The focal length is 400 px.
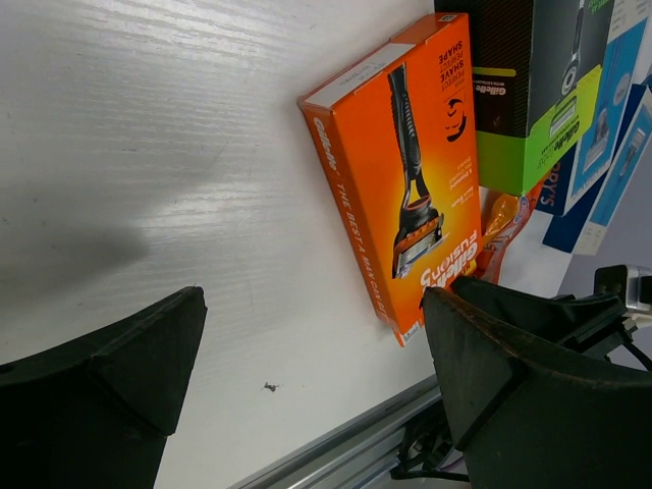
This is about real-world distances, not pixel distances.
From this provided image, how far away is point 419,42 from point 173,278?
0.512ft

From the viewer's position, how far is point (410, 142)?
20.5 cm

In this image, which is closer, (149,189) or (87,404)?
(87,404)

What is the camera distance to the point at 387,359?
32.9 centimetres

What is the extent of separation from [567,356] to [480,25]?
185 mm

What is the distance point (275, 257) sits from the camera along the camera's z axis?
0.207 metres

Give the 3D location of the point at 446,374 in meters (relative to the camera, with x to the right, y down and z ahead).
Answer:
(0.037, 0.038, 0.123)

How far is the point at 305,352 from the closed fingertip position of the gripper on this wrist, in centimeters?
11.5

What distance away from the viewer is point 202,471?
0.233 meters

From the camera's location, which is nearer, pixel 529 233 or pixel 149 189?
pixel 149 189

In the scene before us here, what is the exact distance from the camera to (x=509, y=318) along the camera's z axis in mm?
305

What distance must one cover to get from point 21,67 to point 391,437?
1.320 feet

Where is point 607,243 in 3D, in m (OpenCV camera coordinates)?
(0.412, -0.009, 0.583)

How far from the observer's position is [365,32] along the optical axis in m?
0.190

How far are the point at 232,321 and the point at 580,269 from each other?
0.602 metres

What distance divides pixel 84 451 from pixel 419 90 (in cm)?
19.1

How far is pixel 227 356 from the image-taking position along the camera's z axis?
211 millimetres

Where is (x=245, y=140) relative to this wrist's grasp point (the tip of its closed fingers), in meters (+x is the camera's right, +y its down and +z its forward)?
(-0.030, -0.063, 0.021)

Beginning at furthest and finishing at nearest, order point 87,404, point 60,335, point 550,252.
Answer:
point 550,252 > point 60,335 > point 87,404

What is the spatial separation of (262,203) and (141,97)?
6.8cm

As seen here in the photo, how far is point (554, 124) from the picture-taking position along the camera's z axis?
24.5 centimetres

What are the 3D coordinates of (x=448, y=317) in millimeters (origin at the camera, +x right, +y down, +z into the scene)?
(36, 20, 120)

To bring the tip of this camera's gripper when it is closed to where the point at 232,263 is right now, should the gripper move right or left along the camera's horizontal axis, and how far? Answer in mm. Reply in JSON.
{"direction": "left", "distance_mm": 40}

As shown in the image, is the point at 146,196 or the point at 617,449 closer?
the point at 617,449

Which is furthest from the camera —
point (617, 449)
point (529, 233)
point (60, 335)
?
point (529, 233)

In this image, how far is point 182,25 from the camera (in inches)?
5.44

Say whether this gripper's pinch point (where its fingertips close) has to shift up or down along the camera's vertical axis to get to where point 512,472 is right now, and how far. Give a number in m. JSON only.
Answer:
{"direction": "down", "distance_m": 0.030}
